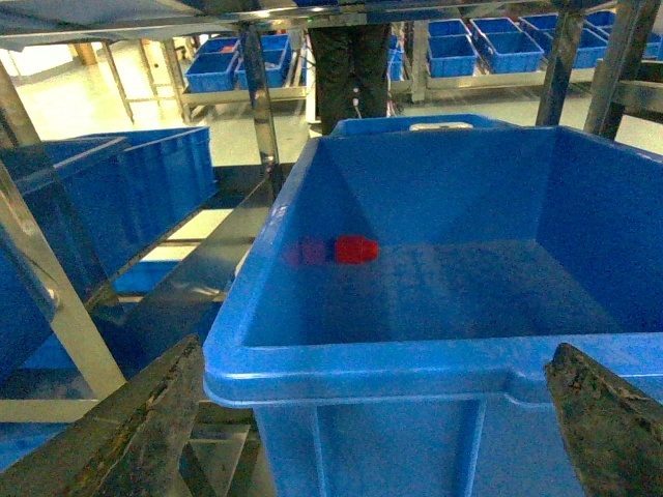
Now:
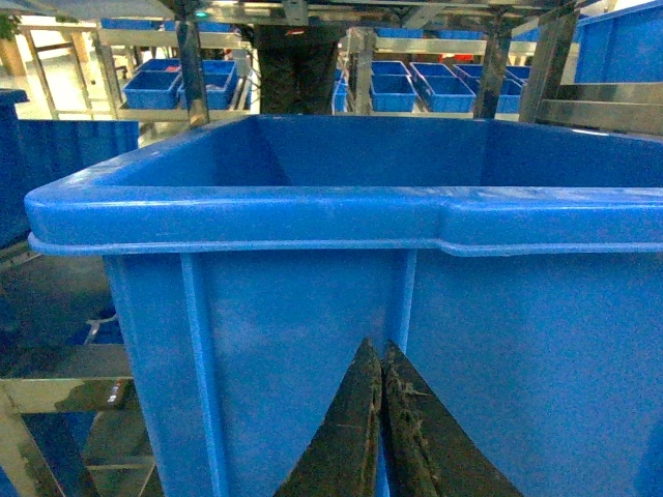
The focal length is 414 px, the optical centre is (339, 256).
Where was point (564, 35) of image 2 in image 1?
[648, 5]
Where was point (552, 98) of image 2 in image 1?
[631, 79]
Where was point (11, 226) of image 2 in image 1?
[120, 249]
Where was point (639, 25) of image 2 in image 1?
out of view
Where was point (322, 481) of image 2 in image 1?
on the gripper
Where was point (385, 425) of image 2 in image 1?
on the gripper
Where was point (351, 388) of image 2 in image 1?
on the gripper
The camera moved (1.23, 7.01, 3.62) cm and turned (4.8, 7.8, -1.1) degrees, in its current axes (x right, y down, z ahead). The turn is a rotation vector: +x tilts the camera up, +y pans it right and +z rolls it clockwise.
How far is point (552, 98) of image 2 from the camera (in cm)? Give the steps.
In image 1: (631, 79)
Lens distortion: small
Without the rotation = (631, 79) rotated by (-4.8, -7.8, 1.1) degrees = (549, 135)
Parallax in y = 135 − 98 = 37 px
Pixels from centre = 135 − 256 = -121 px
Depth = (focal length × move down − pixels from centre × move ahead) / parallax = (414 × 7.01 − (-121) × 3.62) / 37 = (2902.14 − (-438.02)) / 37 = 3340.16 / 37 = 90.3 cm
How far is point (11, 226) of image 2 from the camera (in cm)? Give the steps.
In image 1: (120, 249)
Lens distortion: small
Without the rotation = (120, 249) rotated by (-4.8, -7.8, 1.1) degrees = (41, 280)
Parallax in y = 280 − 226 = 54 px
Pixels from centre = 280 − 256 = 24 px
Depth = (focal length × move down − pixels from centre × move ahead) / parallax = (414 × 7.01 − 24 × 3.62) / 54 = (2902.14 − 86.88) / 54 = 2815.26 / 54 = 52.1 cm
